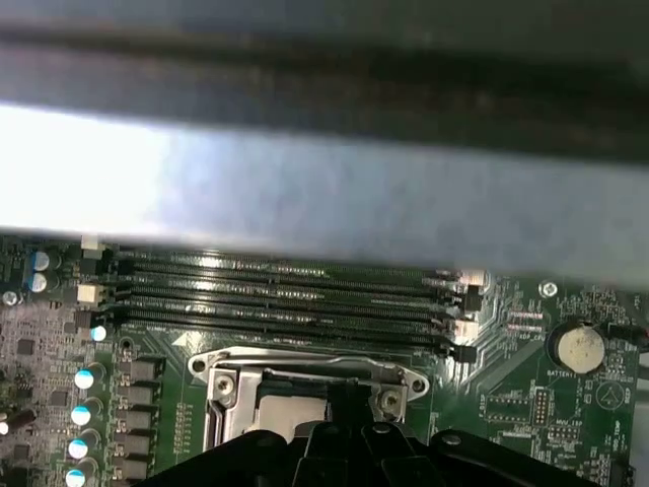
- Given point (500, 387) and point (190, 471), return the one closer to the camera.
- point (190, 471)
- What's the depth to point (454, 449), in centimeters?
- ~10.0 cm
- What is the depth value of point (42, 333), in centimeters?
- ~17.0 cm
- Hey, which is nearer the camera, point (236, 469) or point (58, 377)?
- point (236, 469)
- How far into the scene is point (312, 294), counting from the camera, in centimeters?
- ~17.0 cm
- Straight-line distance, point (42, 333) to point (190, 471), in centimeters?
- ~12.5 cm
